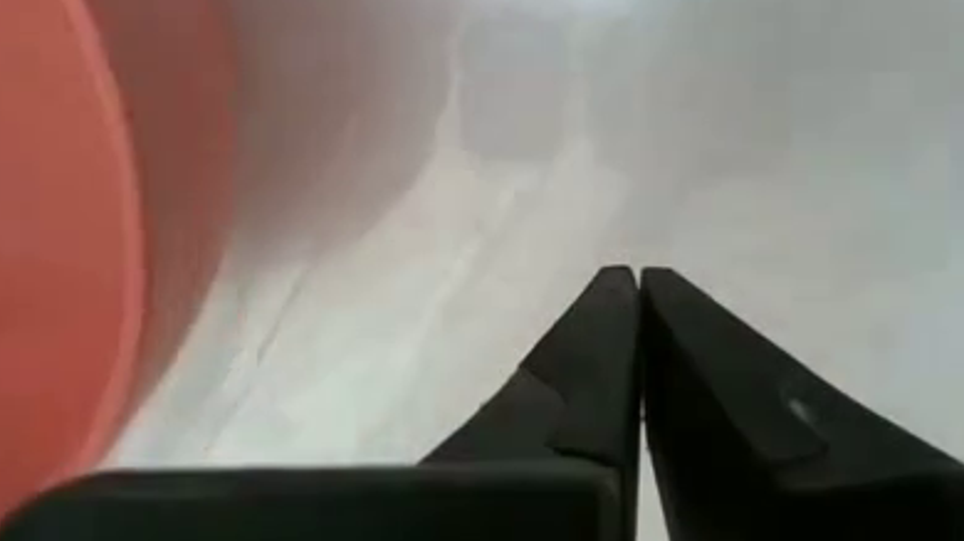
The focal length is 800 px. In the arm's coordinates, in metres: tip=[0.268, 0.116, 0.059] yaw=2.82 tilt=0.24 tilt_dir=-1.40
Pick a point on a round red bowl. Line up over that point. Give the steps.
Round red bowl: pixel (1, 72)
Where the gripper would land: (643, 233)
Error right in the picture ≈ -0.131 m
Error up in the picture ≈ 0.032 m
Picture right, in the arm's axes = (cos(yaw), sin(yaw)) = (cos(2.82), sin(2.82)) = (-0.949, 0.316)
Picture up, in the arm's axes = (-sin(yaw), cos(yaw)) = (-0.316, -0.949)
Move = error right · picture right + error up · picture up = -0.131 · (-0.949, 0.316) + 0.032 · (-0.316, -0.949) = (0.114, -0.072) m
New position = tip + move = (0.268, 0.116) + (0.114, -0.072) = (0.382, 0.044) m
Distance to move = √(0.114² + (-0.072)²) = 0.135 m
Lined up before moving (within 0.02 m)? 0.135 ≥ 0.02, so no
